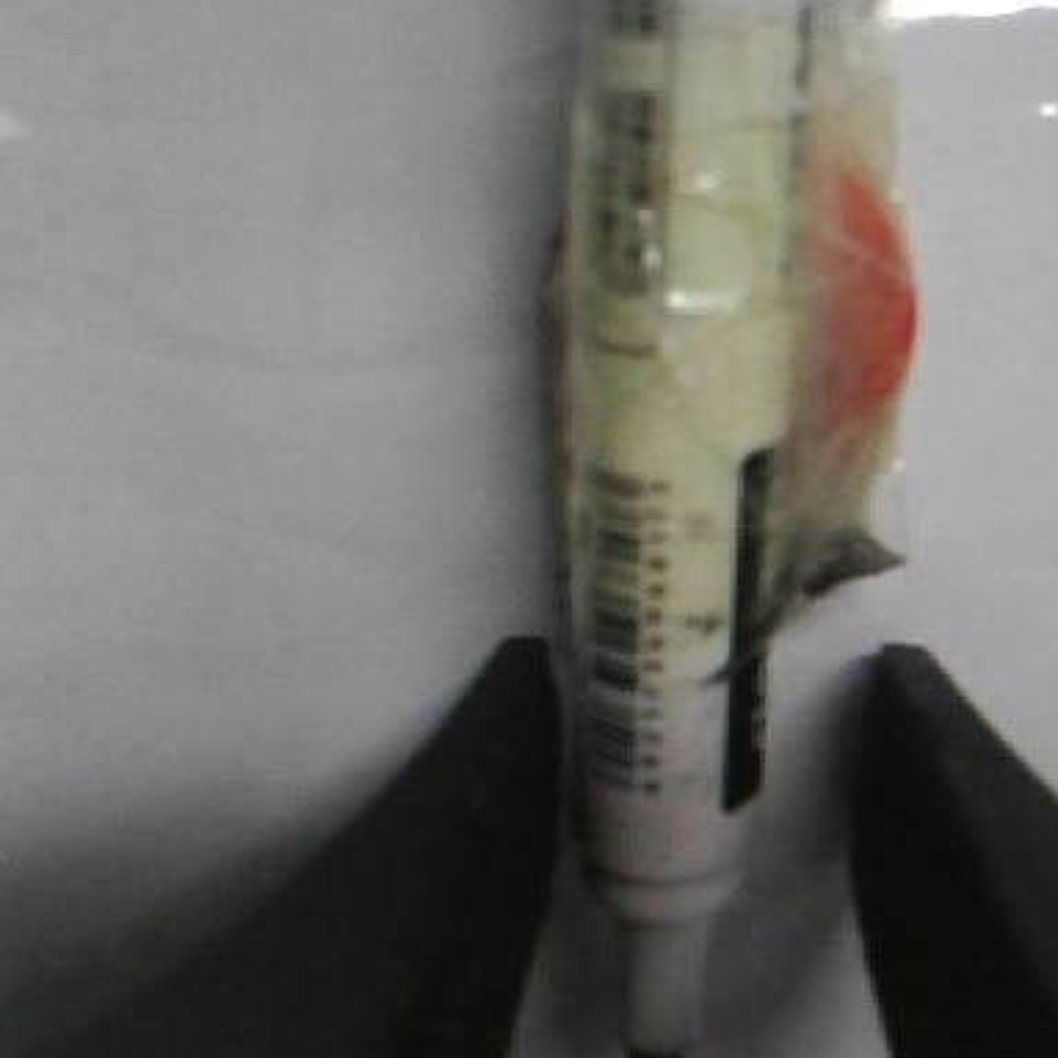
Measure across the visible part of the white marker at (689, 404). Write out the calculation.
Actual size ≈ 1.5 cm
Edge pixels: (569, 399), (790, 410)
Size in pixels = √((790 − 569)² + (410 − 399)²) = 221 px
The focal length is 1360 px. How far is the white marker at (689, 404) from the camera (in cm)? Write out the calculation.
Distance from the camera = focal length × actual size / size in pixels = 1360 × 1.5 / 221 = 9.2 cm
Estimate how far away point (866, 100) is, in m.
0.106
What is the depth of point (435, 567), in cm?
11.6
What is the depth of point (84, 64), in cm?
10.5
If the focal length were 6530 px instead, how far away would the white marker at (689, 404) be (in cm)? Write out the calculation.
Distance from the camera = focal length × actual size / size in pixels = 6530 × 1.5 / 221 = 44.3 cm
